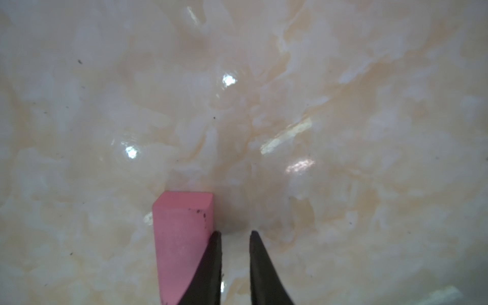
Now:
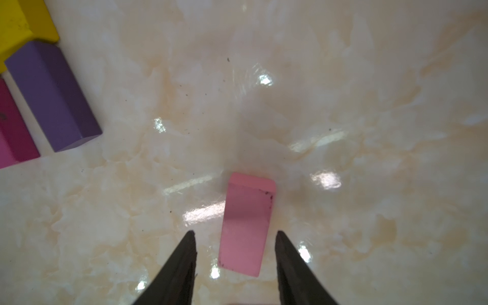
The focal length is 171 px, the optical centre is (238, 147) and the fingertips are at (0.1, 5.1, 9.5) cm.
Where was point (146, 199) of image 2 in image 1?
[37, 246]
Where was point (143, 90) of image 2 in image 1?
out of view
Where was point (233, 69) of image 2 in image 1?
[90, 71]
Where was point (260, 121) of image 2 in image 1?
[138, 124]
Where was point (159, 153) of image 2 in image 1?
[36, 189]
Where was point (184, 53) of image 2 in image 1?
[25, 63]
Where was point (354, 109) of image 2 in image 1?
[232, 90]
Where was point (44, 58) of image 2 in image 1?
out of view
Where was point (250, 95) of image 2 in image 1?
[117, 98]
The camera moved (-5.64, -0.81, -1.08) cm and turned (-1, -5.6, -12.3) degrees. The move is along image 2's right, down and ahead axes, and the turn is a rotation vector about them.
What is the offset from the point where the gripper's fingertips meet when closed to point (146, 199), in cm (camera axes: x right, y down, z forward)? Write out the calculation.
Match in image 1: (37, 246)
Lens distortion: small
Without the rotation = (37, 246) rotated by (1, 5.6, 12.3) degrees = (60, 194)
Shift in x = 60 − 146 = -86 px
Pixels from centre = 60 − 238 = -178 px
Depth = (focal length × move right − pixels from centre × move ahead) ÷ shift = (171 × (-5.64) − (-178) × (-1.08)) ÷ (-86) = (-964.44 − 192.24) ÷ (-86) = -1156.68 ÷ (-86) = 13.4 cm
Right of the camera ≈ -7.2 cm
Down from the camera ≈ 3.8 cm
From the fingertips = (right, down, depth) − fingertips = (-7.2, 3.8, 13.4) − (0.1, 5.1, 9.5) = (-7.3, -1.3, 3.9) cm
If I closed now, would that point be between the fingertips? no
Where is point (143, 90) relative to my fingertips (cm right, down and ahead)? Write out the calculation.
Match in image 1: out of view, so can't triangulate
Estimated depth ≈ 11.8 cm
Right of the camera ≈ -6.6 cm
Down from the camera ≈ -3.6 cm
From the fingertips = (right, down, depth) − fingertips = (-6.6, -3.6, 11.8) − (0.1, 5.1, 9.5) = (-6.7, -8.7, 2.3) cm
If I closed now, would that point be between the fingertips? no
